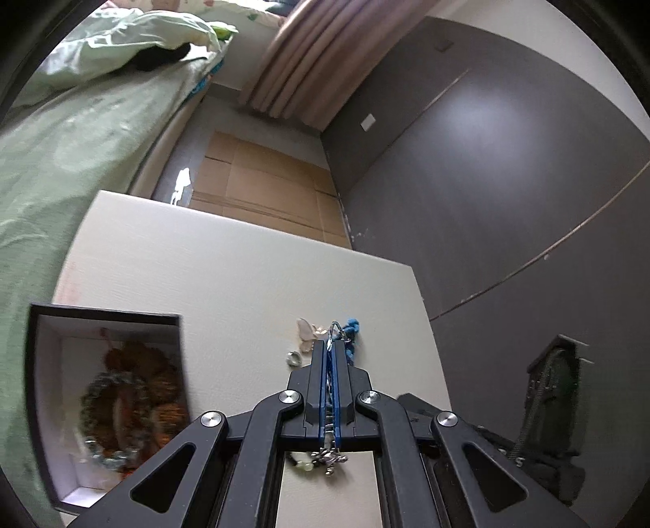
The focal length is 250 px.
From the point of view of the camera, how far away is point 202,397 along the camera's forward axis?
15.1cm

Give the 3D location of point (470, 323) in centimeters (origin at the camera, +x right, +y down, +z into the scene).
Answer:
(38.9, 11.1, 59.5)

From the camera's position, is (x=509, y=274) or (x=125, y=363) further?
(x=509, y=274)

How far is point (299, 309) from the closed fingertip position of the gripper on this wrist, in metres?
0.110

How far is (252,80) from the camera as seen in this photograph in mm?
988

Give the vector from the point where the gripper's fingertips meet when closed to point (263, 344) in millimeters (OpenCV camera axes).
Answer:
(-53, 17, 69)

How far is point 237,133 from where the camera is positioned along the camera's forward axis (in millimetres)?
1039

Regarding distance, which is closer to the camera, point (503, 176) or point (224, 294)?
point (224, 294)

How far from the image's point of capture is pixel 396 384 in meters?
0.257

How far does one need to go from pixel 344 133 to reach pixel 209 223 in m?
1.312

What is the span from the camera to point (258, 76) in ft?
3.198

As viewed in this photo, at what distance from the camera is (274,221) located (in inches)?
35.44

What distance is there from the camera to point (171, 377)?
0.117 meters

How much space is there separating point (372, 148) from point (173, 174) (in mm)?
862

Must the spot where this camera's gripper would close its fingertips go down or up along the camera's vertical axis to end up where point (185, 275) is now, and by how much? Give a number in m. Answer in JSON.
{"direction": "up", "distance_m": 0.041}

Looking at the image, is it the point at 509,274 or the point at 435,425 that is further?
the point at 509,274

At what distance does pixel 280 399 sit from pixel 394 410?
0.126 ft

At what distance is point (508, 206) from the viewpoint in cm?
52.5

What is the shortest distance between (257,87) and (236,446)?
5.095ft

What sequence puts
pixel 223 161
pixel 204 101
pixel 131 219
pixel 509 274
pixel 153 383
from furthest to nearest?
pixel 204 101 > pixel 223 161 > pixel 509 274 > pixel 131 219 > pixel 153 383

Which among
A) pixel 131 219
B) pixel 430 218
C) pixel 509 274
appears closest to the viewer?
pixel 131 219

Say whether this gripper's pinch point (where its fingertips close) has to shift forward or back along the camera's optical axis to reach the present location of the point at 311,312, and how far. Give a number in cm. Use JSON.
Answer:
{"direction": "forward", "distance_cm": 11.3}

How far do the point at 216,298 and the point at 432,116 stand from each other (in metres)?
0.992

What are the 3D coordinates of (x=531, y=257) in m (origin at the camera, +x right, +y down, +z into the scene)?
(0.507, -0.063, 0.466)

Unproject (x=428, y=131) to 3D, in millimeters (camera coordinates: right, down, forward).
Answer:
(385, -571, 768)

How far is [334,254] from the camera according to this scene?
0.302 metres

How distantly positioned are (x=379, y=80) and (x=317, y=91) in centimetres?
36.4
